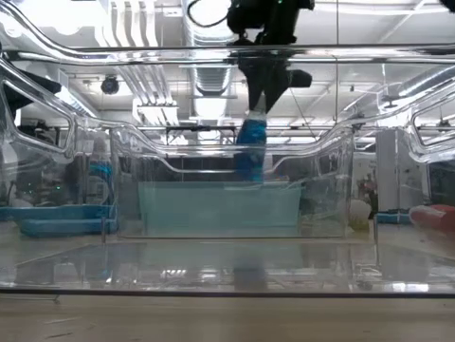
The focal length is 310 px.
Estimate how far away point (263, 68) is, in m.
0.543
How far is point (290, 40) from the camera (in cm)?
56.5
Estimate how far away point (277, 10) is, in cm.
55.5
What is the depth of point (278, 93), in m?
0.584
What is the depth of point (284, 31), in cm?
55.4
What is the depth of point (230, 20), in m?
0.611
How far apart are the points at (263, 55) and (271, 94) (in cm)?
7.4
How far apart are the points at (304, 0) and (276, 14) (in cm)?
5.3
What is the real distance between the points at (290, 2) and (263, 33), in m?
0.068
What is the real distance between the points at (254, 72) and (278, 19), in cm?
10.0
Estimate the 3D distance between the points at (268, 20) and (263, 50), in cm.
5.6
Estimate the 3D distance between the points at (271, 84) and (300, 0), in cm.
14.9
